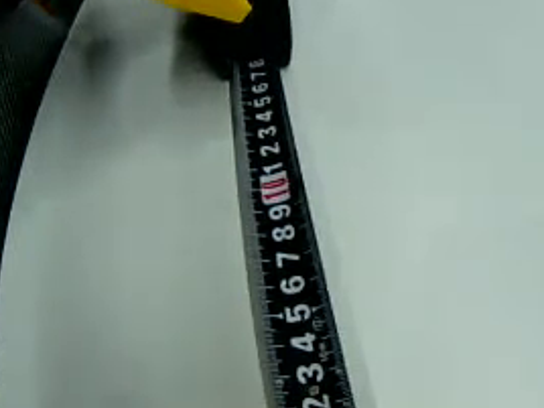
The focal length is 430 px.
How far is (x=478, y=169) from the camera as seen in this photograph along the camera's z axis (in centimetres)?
16.6

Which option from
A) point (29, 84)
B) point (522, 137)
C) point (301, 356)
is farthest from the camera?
point (29, 84)

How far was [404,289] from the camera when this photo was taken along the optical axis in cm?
14.5

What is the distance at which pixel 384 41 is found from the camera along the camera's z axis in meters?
0.222

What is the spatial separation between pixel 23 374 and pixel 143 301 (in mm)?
67

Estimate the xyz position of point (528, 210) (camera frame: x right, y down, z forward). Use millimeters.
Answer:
(103, 1, 152)

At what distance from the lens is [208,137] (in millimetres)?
202

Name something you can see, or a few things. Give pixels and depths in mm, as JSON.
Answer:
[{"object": "blade", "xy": [283, 250], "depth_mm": 143}]

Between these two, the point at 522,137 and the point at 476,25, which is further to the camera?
the point at 476,25

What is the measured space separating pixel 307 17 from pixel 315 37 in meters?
0.024

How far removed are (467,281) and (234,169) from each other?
0.107m

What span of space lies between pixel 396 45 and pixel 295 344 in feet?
0.562

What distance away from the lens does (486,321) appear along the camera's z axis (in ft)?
0.432

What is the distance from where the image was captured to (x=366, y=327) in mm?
140

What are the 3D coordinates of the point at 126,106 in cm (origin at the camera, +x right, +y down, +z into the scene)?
(-8.2, -5.5, 22.8)

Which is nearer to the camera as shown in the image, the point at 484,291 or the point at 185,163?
the point at 484,291

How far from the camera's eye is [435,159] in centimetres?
17.3

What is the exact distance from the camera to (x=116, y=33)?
280 mm
